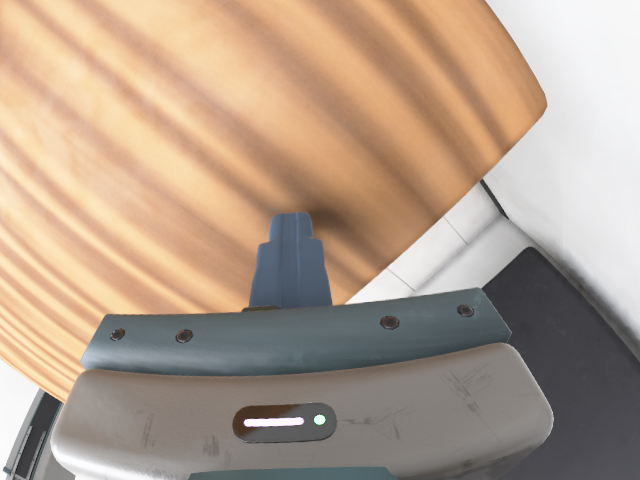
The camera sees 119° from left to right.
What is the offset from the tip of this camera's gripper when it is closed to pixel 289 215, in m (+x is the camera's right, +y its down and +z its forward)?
(-0.001, -0.007, -0.008)

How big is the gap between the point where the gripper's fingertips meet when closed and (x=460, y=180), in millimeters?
103

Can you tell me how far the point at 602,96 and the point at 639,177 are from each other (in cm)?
10.6

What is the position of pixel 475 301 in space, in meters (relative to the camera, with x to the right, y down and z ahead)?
(0.042, 0.016, 0.075)

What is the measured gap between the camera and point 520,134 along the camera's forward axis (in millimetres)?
157

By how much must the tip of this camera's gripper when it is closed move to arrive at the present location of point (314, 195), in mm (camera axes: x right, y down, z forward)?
(12, -19, 4)

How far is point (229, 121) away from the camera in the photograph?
0.468 feet

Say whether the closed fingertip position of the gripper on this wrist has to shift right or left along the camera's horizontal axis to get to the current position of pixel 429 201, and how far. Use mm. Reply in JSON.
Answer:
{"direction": "right", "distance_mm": 80}

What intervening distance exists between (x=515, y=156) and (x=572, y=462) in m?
0.648

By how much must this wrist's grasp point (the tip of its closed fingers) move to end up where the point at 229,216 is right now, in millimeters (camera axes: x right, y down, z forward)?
(-36, -8, 6)

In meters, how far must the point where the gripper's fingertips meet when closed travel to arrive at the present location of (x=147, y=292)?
0.118

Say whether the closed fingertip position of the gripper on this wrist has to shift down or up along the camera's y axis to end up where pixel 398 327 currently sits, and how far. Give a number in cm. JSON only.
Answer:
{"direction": "down", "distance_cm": 2.6}

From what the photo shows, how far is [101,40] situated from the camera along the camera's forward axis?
109mm

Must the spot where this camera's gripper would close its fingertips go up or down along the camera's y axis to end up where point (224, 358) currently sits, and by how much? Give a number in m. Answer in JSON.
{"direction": "down", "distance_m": 0.032}

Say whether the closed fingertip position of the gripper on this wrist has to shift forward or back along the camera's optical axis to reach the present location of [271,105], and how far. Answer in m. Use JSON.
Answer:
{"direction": "back", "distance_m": 0.022}

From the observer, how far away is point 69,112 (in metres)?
0.125

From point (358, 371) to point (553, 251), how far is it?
1010 mm

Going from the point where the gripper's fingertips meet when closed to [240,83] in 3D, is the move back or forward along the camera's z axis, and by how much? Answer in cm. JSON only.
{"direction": "back", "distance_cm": 3.0}

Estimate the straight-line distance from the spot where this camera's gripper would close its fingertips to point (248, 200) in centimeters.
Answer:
2.9

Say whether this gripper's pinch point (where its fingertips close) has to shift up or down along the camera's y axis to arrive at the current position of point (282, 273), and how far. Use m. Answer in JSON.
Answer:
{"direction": "down", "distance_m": 0.018}
